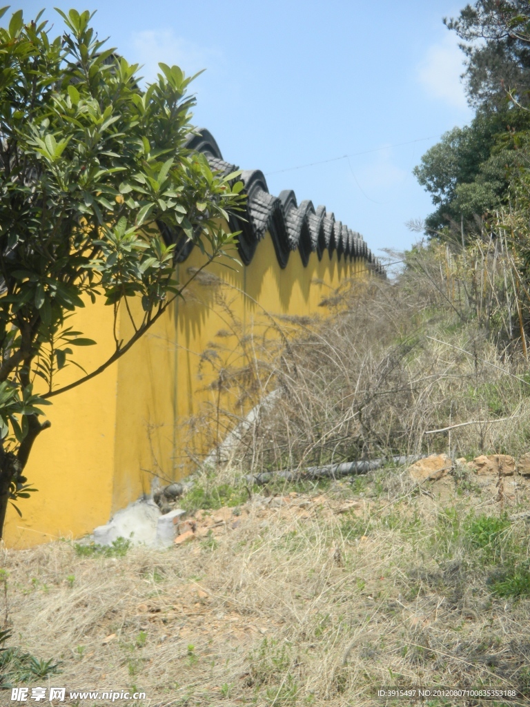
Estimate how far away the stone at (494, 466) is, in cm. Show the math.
Edges: (472, 465), (515, 465)
Physical span ≈ 31.6 cm
Span in the image = 515 - 472 = 43 px
Focal length ≈ 700 px
Distance from the camera = focal length · physical span / span in the image = 700 · 31.6 / 43 = 514.4 cm
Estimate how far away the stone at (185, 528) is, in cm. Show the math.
Edges: (177, 528), (196, 525)
Physical span ≈ 14.1 cm
Span in the image = √((196 - 177)² + (528 - 525)²) = 19 px
Distance from the camera = focal length · physical span / span in the image = 700 · 14.1 / 19 = 519.5 cm
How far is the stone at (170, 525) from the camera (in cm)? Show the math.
Edges: (174, 509), (161, 547)
Physical span ≈ 29.1 cm
Span in the image = √((174 - 161)² + (547 - 509)²) = 40 px
Distance from the camera = focal length · physical span / span in the image = 700 · 29.1 / 40 = 509.2 cm
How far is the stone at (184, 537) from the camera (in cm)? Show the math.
Edges: (174, 541), (194, 533)
Physical span ≈ 15.5 cm
Span in the image = √((194 - 174)² + (541 - 533)²) = 22 px
Distance from the camera = focal length · physical span / span in the image = 700 · 15.5 / 22 = 493.2 cm
